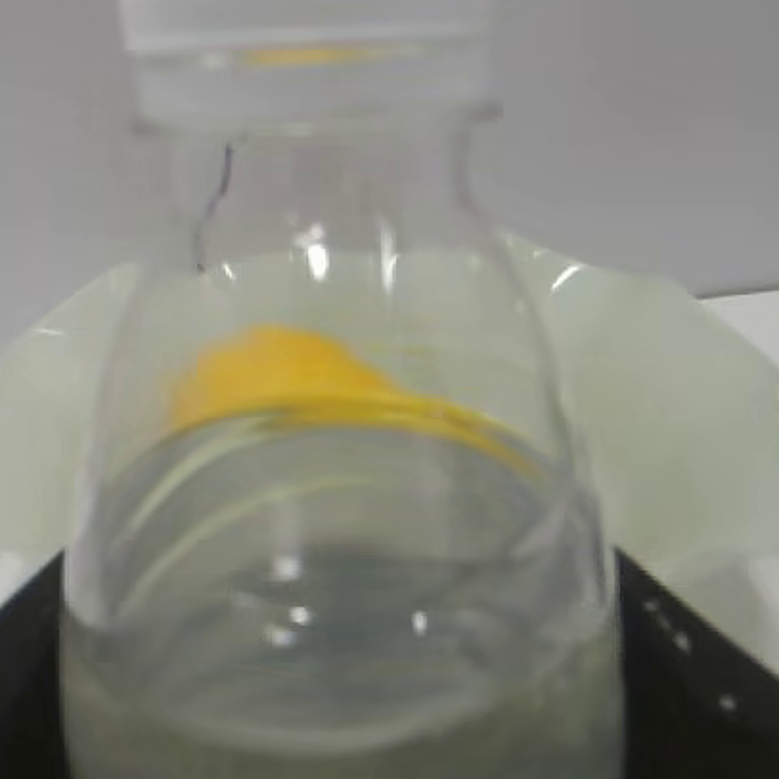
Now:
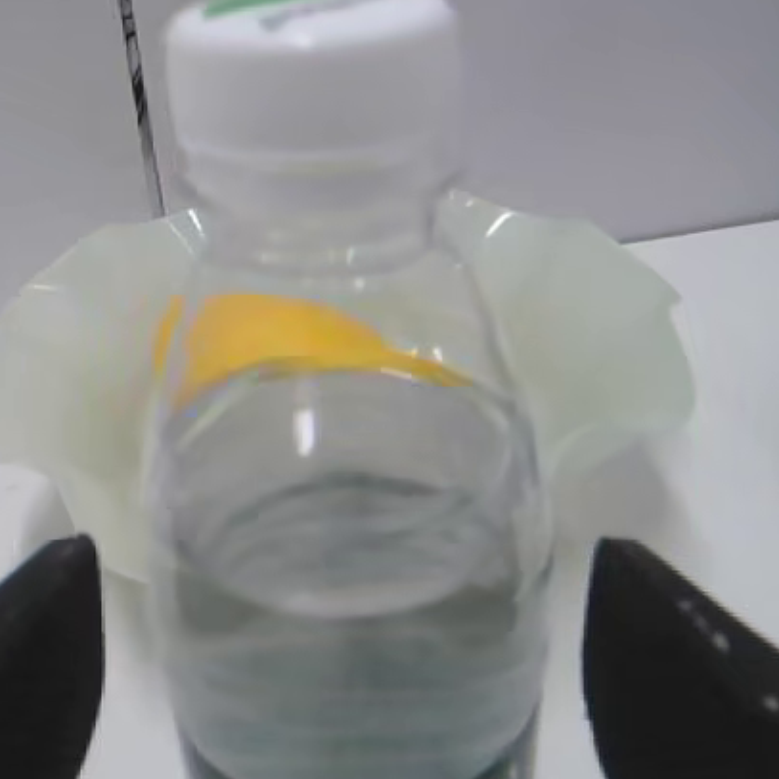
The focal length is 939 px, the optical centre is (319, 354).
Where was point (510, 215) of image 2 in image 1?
[576, 268]
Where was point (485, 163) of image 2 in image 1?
[547, 205]
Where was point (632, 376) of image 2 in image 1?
[731, 471]
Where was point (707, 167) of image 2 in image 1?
out of view
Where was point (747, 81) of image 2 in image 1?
out of view
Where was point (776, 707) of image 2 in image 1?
on the gripper
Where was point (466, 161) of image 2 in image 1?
[526, 202]
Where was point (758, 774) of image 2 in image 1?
on the gripper
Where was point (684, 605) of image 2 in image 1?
on the gripper
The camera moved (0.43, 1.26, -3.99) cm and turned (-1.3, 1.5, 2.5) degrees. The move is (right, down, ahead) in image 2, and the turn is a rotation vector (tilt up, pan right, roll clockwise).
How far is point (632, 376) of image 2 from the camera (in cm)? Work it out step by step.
Same point in image 1: (731, 471)
Lens distortion: small
Corrected for the turn = (731, 471) rotated by (1.3, -1.5, -2.5) degrees = (705, 431)
Shift in x = 705 − 632 = 73 px
Pixels from centre = 705 − 319 = 386 px
Depth = (focal length × move right − pixels from centre × move ahead) / shift = (939 × 0.43 − 386 × (-3.99)) / 73 = (403.77 − (-1540.14)) / 73 = 1943.91 / 73 = 26.6 cm
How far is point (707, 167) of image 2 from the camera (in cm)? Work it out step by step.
Same point in image 1: out of view, so can't triangulate
Estimated depth ≈ 44.2 cm
